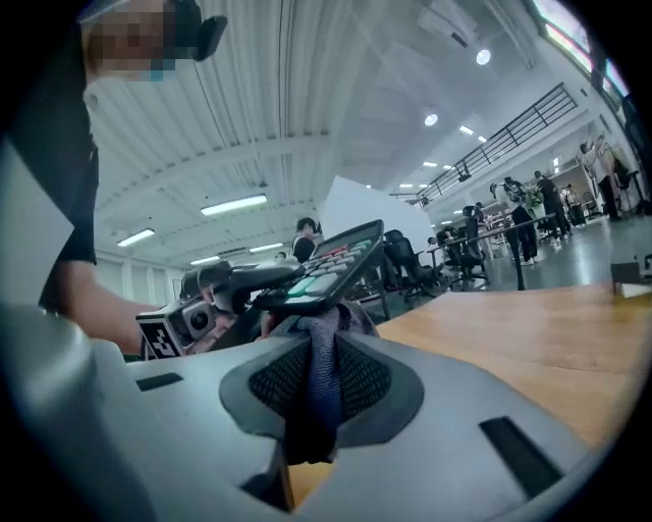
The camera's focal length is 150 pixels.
sensor-to-spot at pixel [365, 210] distance:
3.94 m
straight-line distance the spot at pixel [253, 151] to the spot at pixel [212, 174]:
0.87 m
which nearer the spot at pixel [212, 174] or the spot at pixel [344, 219]:
the spot at pixel [212, 174]
